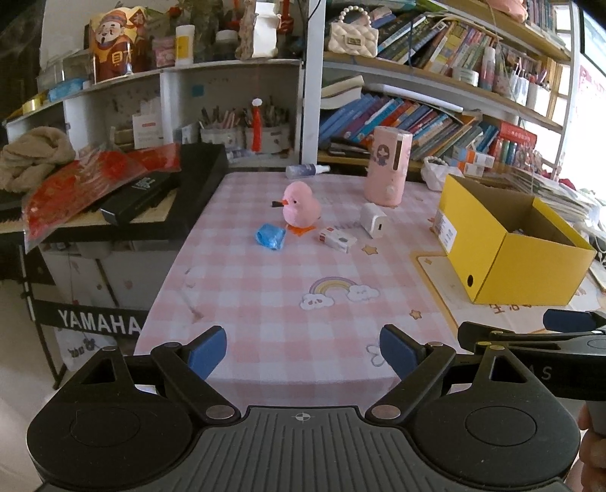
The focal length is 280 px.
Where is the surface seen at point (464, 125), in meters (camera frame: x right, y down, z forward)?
(0.509, -0.429, 0.719)

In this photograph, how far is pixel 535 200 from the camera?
439mm

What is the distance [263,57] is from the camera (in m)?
0.515

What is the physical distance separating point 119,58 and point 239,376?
2.836ft

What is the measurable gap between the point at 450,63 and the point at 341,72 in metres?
0.344

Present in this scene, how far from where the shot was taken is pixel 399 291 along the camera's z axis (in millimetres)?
361

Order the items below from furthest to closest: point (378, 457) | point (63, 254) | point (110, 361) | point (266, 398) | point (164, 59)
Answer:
1. point (63, 254)
2. point (164, 59)
3. point (266, 398)
4. point (110, 361)
5. point (378, 457)

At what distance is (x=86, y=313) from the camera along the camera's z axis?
74.2 centimetres

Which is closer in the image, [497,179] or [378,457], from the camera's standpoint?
[378,457]

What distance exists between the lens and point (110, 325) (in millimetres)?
761

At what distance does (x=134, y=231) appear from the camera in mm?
466

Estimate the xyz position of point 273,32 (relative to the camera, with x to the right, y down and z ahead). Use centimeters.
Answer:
(-6.9, -51.4, 47.9)

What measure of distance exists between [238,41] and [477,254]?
77.4 centimetres

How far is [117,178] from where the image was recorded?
53.0cm

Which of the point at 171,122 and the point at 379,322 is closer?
the point at 379,322

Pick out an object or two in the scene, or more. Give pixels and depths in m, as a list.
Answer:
- blue wrapped packet (270, 235): 0.418 m
- white charger (373, 220): 0.451 m
- small white-and-red box (338, 238): 0.432 m
- pink cylinder (387, 165): 0.529 m
- pink checked tablecloth (265, 288): 0.354 m
- spray bottle (307, 170): 0.678 m

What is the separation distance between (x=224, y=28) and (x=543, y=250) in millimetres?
920

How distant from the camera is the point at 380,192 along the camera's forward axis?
0.569m
